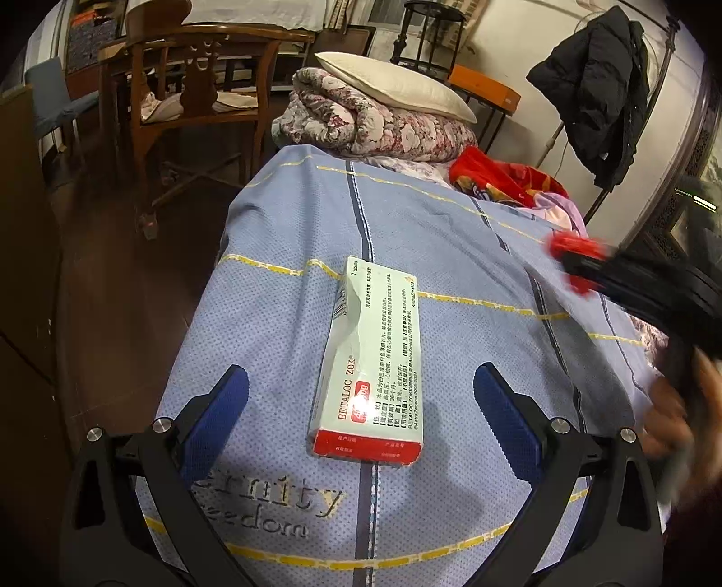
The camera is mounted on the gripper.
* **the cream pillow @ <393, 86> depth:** 0.728 m.
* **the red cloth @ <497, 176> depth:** 0.861 m.
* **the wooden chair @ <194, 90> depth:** 0.491 m.
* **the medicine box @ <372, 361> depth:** 0.119 m.
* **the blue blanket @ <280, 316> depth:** 0.146 m.
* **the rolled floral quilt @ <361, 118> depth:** 0.698 m.
